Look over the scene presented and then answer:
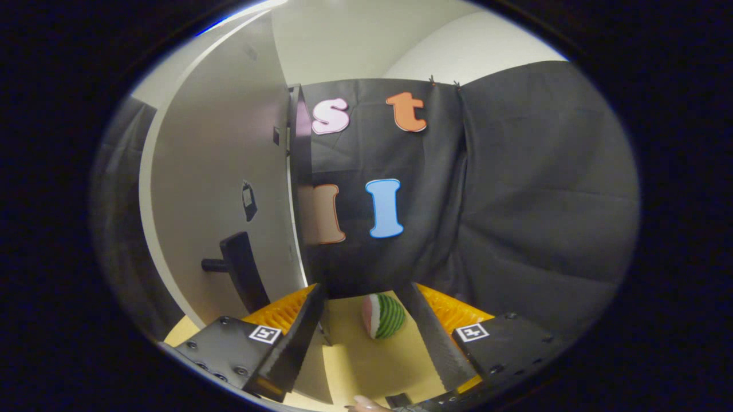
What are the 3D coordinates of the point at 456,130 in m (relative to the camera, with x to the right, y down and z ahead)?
(0.472, -0.529, 0.875)

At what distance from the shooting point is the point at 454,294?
1.003 metres

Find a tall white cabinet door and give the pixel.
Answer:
(224, 189)

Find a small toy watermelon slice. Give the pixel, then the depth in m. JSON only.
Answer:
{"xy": [384, 316], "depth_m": 0.546}

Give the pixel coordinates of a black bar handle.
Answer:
(243, 277)

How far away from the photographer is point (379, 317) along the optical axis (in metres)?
0.540

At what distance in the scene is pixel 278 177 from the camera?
35.5 centimetres

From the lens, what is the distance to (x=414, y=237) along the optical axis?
984 millimetres

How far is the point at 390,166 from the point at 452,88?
0.747m

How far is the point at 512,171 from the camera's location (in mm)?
625

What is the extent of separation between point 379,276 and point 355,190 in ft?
1.850

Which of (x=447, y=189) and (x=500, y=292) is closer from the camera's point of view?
(x=500, y=292)

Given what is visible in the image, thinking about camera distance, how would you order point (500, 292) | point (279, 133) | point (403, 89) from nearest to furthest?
point (279, 133) < point (500, 292) < point (403, 89)

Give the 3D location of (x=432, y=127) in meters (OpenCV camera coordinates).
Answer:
(0.332, -0.538, 0.892)

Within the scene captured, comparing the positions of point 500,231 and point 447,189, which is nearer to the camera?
point 500,231

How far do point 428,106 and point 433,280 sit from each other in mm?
1206

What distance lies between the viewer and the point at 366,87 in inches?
32.84

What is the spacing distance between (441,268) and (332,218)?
73.5 centimetres

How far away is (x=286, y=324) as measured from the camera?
3.13 inches

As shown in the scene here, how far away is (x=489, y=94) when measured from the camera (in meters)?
0.619
